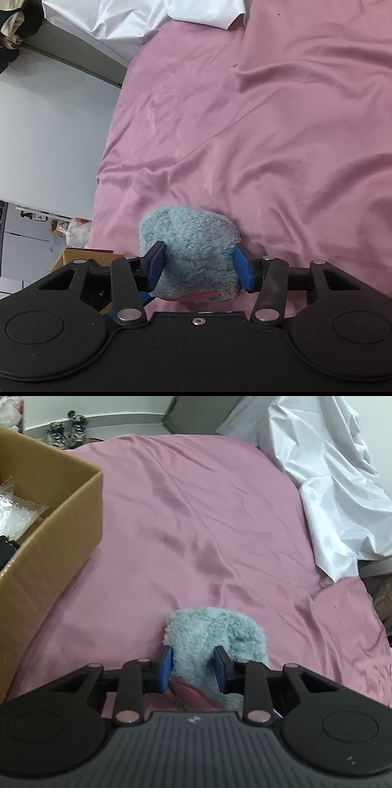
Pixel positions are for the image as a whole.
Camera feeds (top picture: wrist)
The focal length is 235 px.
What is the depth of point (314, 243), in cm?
12.4
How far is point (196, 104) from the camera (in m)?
0.251
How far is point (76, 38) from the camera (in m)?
0.929
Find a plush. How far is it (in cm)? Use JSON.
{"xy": [193, 251], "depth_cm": 13.4}
